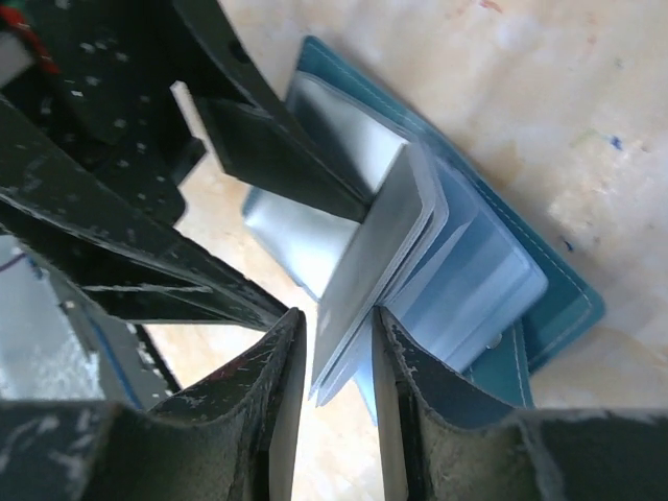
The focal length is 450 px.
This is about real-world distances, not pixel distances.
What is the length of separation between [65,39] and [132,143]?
4.1 centimetres

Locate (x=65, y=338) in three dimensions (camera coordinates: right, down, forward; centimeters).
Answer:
(-30.7, 10.1, 52.3)

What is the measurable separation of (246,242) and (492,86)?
0.16 m

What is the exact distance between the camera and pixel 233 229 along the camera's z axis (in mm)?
273

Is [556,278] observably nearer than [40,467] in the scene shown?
No

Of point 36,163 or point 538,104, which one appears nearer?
point 36,163

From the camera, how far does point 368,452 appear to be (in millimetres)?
222

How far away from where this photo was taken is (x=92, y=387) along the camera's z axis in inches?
19.03

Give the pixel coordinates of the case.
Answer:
[555,292]

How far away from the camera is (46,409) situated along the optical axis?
0.110ft

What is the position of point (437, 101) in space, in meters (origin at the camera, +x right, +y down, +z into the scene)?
(0.039, -0.056, 0.168)

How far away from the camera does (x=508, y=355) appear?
143 mm

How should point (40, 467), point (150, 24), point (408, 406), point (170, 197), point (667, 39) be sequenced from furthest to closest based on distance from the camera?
1. point (170, 197)
2. point (150, 24)
3. point (667, 39)
4. point (408, 406)
5. point (40, 467)

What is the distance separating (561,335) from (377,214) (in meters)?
0.08

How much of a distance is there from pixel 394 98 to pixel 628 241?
0.323 feet

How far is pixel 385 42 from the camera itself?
18.0 centimetres

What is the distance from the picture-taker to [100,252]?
165 millimetres

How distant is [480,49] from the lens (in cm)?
15.4
